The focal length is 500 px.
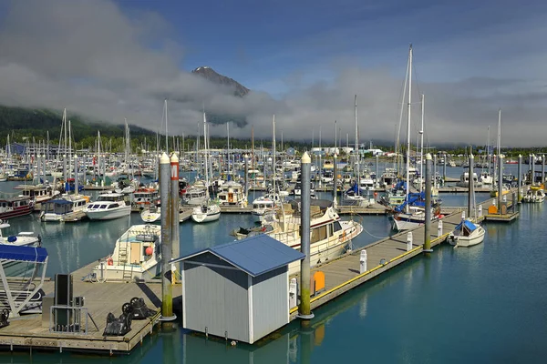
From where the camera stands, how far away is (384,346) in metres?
19.4

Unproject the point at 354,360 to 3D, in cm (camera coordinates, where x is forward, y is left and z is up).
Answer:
(1836, -296, -657)

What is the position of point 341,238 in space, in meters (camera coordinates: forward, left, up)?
(32.25, -4.38, -3.67)

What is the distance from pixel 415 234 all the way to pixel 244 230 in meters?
13.4

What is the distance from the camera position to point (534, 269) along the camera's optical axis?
32094 millimetres

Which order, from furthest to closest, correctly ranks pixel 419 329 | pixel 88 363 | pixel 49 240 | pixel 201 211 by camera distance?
pixel 201 211 > pixel 49 240 > pixel 419 329 > pixel 88 363

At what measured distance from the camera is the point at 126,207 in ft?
183

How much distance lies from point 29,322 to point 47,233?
31630mm

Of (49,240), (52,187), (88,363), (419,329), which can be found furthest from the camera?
(52,187)

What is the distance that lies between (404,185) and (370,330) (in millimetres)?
58404

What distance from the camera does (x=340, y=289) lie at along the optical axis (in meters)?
23.5

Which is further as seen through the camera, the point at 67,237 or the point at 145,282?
the point at 67,237

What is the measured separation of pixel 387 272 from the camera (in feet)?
97.0

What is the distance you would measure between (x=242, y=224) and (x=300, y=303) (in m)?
32.2

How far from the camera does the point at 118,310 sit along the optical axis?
776 inches

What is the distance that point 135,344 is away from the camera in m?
17.5

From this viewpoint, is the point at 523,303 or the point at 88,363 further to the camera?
the point at 523,303

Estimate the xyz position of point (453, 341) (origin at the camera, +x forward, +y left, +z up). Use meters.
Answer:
(19.84, -7.14, -6.35)

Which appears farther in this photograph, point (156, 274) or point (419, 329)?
point (156, 274)

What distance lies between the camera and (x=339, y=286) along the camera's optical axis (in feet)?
77.2

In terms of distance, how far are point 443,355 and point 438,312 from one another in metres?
5.26

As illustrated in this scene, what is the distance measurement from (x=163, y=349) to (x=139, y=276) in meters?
6.49

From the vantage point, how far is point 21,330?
17531 mm
